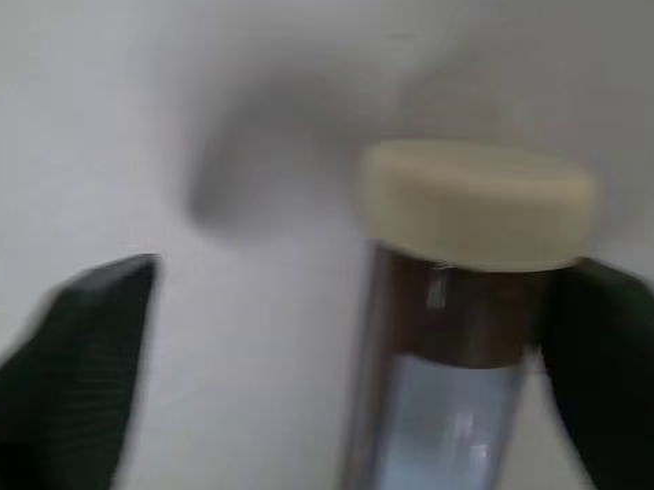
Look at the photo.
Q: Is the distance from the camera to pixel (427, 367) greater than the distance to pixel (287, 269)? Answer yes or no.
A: No.
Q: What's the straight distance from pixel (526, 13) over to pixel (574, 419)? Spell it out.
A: Six centimetres.
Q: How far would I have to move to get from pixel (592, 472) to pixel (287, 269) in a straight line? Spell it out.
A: Six centimetres.
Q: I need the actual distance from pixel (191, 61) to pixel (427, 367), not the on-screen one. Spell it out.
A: Seven centimetres.
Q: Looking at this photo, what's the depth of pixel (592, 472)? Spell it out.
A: Eight centimetres.
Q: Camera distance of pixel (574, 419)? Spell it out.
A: Eight centimetres.
